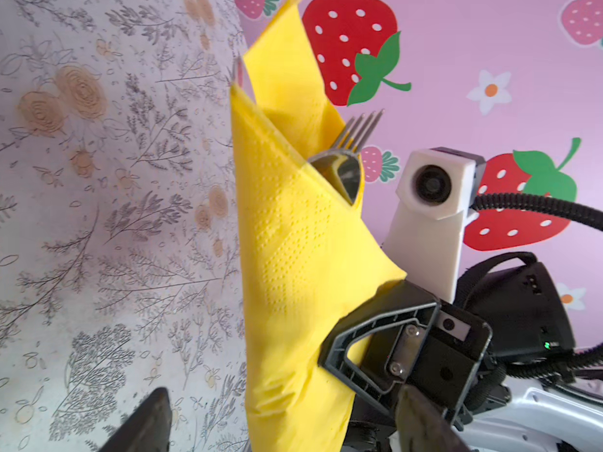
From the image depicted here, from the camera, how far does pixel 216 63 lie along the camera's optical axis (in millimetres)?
452

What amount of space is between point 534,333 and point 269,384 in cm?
19.3

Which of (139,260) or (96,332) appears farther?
(139,260)

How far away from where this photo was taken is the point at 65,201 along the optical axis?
223 mm

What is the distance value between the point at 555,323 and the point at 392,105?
17.87 inches

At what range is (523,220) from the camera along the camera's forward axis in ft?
1.954

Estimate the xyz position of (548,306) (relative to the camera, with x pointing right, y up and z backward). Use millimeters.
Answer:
(162, -50, -224)

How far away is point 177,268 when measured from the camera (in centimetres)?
31.5

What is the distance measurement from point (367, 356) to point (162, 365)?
19.0cm

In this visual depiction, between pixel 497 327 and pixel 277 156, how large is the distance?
223 millimetres

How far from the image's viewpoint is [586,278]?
59.8 centimetres

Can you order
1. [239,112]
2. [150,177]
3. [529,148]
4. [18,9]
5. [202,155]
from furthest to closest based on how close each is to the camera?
1. [529,148]
2. [202,155]
3. [150,177]
4. [18,9]
5. [239,112]

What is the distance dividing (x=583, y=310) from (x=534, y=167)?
0.269 metres

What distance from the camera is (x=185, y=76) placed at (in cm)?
37.7

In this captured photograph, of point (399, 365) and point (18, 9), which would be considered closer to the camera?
point (399, 365)

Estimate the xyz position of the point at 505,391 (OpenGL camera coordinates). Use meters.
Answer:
(0.178, -0.136, -0.300)

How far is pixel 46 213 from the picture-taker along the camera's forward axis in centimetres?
20.9

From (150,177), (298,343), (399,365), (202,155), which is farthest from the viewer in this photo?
(202,155)

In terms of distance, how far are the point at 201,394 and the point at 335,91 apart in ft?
1.680

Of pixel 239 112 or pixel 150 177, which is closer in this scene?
pixel 239 112

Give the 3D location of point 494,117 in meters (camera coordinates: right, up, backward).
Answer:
(0.318, 0.169, -0.553)

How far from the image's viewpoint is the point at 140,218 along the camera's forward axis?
0.283m

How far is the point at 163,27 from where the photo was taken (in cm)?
35.5
